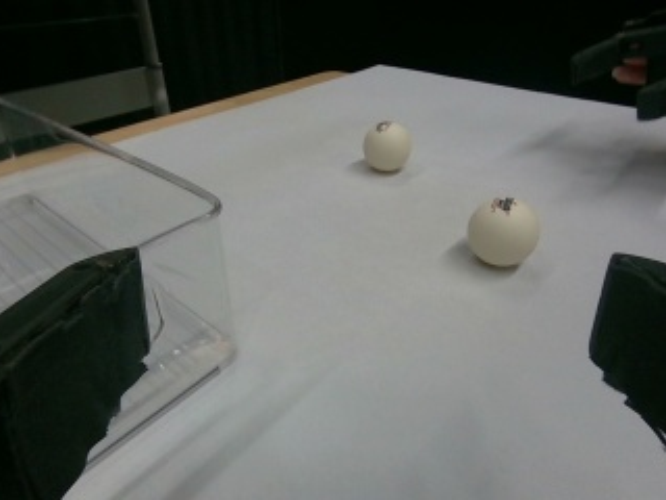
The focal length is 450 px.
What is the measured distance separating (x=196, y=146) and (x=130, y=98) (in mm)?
1547

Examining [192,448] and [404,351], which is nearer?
[192,448]

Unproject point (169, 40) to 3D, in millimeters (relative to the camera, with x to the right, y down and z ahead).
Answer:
(-630, -807, 1717)

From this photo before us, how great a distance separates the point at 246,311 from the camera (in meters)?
0.235

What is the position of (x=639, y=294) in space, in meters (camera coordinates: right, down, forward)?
(0.053, 0.008, 0.078)

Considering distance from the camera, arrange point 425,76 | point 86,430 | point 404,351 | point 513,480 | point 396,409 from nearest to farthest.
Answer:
point 86,430
point 513,480
point 396,409
point 404,351
point 425,76

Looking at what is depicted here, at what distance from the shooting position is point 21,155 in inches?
12.34

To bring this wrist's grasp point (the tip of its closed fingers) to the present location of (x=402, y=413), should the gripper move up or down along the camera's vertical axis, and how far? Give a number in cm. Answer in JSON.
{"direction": "down", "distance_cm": 6.0}

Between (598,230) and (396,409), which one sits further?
(598,230)

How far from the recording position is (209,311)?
179 millimetres

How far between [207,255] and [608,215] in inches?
11.43

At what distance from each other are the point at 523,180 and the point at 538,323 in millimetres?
178

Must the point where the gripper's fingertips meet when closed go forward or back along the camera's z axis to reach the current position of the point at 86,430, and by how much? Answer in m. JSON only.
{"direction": "back", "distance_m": 0.043}

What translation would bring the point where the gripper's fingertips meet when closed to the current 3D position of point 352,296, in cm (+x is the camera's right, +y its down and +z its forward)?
(0.2, 1.9, 13.4)

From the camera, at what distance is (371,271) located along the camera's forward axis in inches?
10.42

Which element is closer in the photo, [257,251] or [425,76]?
[257,251]

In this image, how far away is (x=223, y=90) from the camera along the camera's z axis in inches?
76.02

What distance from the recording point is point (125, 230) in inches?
9.57

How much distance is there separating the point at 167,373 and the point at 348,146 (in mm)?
304

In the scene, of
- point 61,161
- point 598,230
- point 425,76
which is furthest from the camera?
point 425,76

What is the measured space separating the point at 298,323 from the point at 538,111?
1.440ft

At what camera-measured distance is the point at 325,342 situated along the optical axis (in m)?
0.217

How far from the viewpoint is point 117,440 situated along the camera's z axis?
0.168 meters

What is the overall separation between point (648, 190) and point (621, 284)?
0.343 meters

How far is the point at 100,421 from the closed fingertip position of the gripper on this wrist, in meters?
0.065

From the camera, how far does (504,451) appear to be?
172 mm

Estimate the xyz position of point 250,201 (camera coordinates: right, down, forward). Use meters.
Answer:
(-0.062, -0.037, 0.336)
